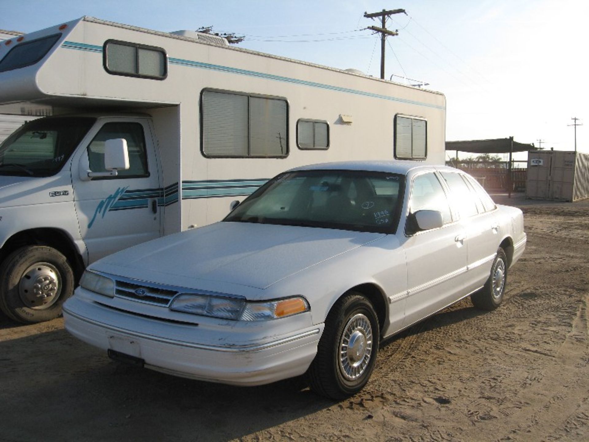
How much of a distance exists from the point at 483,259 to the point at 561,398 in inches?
77.8

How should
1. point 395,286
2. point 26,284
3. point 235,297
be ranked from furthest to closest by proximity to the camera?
point 26,284
point 395,286
point 235,297

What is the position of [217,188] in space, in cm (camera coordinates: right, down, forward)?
(-88, -37, 711)

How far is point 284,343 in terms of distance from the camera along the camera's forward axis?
142 inches

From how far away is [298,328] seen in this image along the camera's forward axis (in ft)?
12.1

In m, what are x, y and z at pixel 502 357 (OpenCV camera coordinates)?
(1.71, 1.12, 5.13)

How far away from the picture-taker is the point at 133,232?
6.56 metres

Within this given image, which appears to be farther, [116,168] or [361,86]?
[361,86]

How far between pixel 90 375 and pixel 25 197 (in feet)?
6.48

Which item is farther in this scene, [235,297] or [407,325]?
[407,325]

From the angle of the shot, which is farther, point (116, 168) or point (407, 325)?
point (116, 168)

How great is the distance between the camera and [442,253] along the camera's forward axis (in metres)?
5.18

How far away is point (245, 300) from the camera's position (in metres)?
3.62

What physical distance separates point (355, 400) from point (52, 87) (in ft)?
12.6

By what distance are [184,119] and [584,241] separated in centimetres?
903

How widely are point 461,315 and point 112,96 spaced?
4.17 meters

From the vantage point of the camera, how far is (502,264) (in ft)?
22.1

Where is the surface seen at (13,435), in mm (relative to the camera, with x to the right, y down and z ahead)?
(-1645, 1252, 3648)

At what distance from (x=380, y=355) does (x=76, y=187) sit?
10.8 ft

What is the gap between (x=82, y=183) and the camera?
6.10 metres

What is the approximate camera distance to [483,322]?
6.23m

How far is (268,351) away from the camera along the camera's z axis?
11.6 feet

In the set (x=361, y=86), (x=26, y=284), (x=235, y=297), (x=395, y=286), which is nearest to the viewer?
(x=235, y=297)
